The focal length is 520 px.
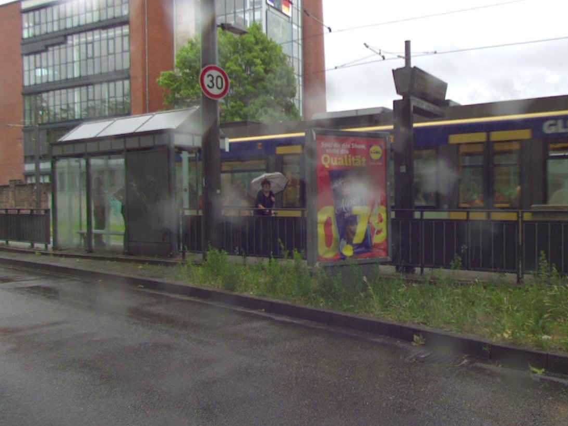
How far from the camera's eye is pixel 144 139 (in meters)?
11.1

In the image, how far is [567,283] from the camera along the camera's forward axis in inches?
256

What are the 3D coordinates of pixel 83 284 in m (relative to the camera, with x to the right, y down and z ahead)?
(-3.84, 1.33, 10.41)

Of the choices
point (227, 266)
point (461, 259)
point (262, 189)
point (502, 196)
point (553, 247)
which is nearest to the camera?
point (553, 247)

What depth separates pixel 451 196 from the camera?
32.5 ft

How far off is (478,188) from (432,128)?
1478mm

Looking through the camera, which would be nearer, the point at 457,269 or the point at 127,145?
the point at 457,269

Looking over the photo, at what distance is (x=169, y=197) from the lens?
1077cm

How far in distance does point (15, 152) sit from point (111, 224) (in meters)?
39.1

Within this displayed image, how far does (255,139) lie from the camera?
42.1 ft

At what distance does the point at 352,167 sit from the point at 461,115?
3.96 metres

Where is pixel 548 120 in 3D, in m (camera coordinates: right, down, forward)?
(4.75, -1.61, 8.92)

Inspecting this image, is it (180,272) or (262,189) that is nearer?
(180,272)

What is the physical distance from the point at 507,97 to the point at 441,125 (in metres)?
1.37

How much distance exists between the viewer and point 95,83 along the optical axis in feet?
133

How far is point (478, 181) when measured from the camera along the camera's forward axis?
9.73m

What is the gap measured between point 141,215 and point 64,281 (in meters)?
1.92

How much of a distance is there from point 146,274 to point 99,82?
3463 cm

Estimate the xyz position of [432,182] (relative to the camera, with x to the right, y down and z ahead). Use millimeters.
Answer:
(2991, -600, 10271)

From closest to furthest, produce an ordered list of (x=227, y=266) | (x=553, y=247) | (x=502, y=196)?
1. (x=553, y=247)
2. (x=227, y=266)
3. (x=502, y=196)

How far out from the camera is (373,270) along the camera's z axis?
24.5 ft

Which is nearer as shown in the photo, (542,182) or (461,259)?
(461,259)

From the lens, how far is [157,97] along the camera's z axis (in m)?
39.8
